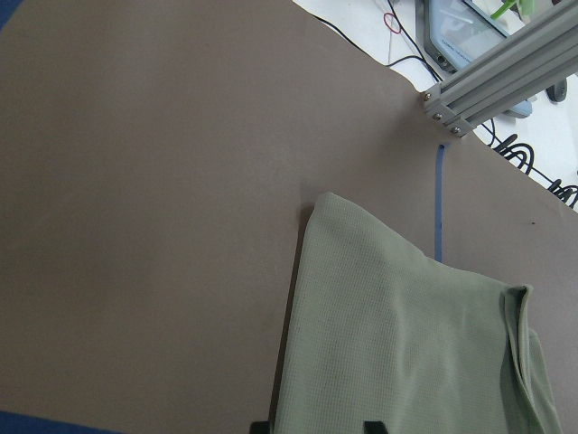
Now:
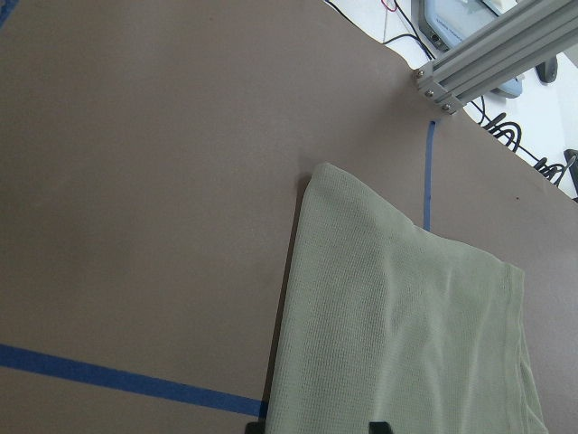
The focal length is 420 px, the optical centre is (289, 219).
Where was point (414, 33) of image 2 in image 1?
[419, 55]
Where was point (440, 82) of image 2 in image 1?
[448, 105]
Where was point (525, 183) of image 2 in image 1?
[540, 206]
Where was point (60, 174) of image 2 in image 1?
[39, 212]
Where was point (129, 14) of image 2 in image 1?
[120, 42]
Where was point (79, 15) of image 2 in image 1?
[67, 44]
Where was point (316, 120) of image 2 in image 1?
[319, 147]
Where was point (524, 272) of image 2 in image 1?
[543, 302]
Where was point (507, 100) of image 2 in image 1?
[516, 121]
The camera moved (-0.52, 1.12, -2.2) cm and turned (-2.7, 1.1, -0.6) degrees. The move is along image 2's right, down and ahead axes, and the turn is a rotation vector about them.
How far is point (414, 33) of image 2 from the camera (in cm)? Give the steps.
In image 1: (419, 55)
Lens distortion: small
With the camera's turn undone = (419, 55) rotated by (2.7, -1.1, 0.6) degrees = (415, 34)
Parallax in x = 415 - 414 = 1 px, too small to triangulate
Depth by eye ≈ 75.6 cm
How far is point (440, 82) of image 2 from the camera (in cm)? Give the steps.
In image 1: (448, 105)
Lens distortion: small
With the camera's turn undone = (448, 105) rotated by (2.7, -1.1, 0.6) degrees = (442, 86)
Parallax in y = 86 - 82 = 4 px, too small to triangulate
Depth by eye ≈ 48.8 cm
